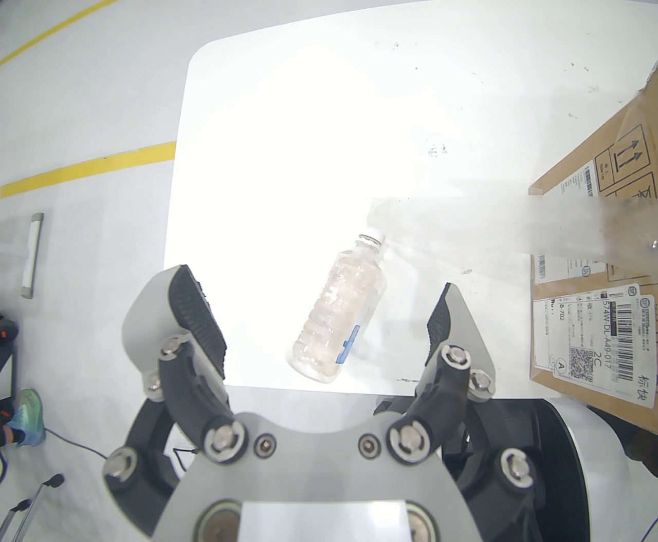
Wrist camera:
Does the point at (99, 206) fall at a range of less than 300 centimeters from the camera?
Yes
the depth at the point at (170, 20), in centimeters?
About 130.1 centimeters from the camera.
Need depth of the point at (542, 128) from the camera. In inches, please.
11.9 inches or so.
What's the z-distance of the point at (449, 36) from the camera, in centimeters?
The depth is 34.4 centimeters.
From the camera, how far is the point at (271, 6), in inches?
46.5 inches from the camera.
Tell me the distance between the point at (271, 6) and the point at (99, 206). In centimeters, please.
I get 136.1 centimeters.
